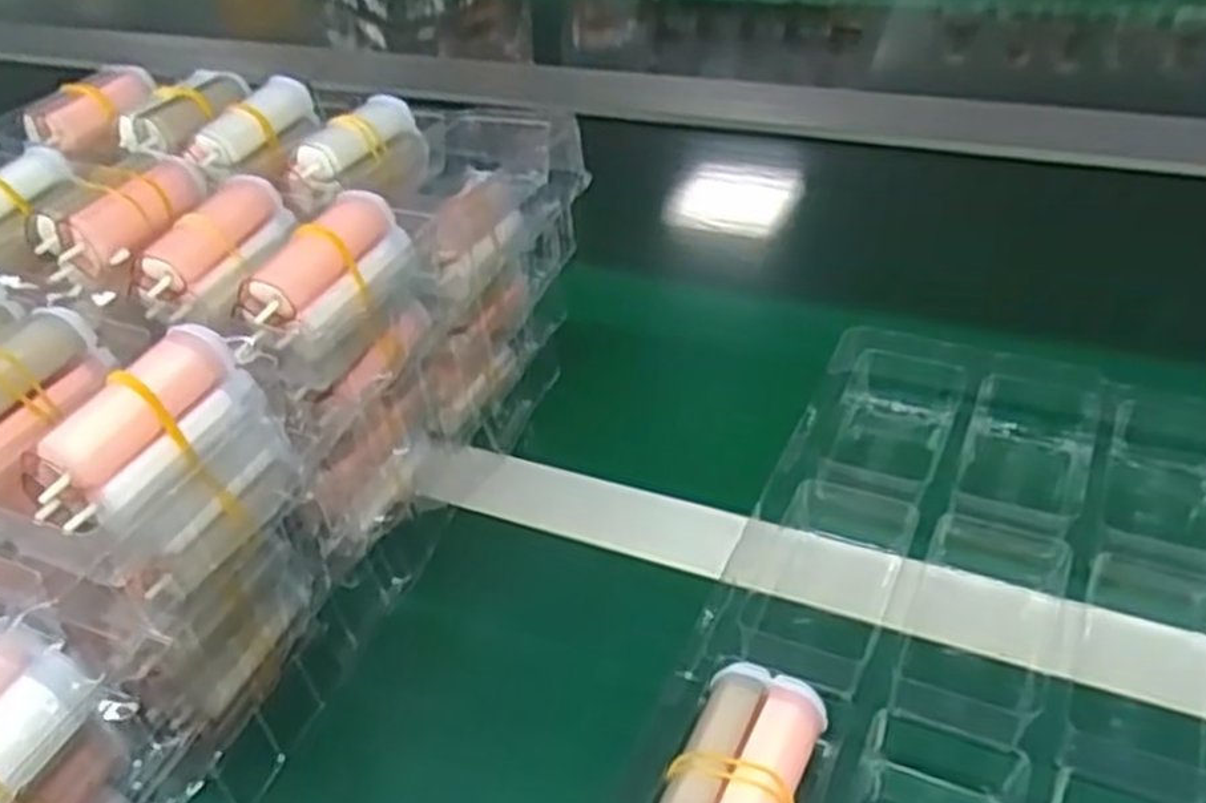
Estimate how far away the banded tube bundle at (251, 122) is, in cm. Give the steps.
Edges: (195, 162), (309, 89)
Actual size: about 6.1 cm
Size in pixels = sqrt((309 - 195)^2 + (162 - 89)^2) = 135 px
Focal length: about 1010 px
Distance = focal length * actual size / size in pixels = 1010 * 6.1 / 135 = 45.6 cm
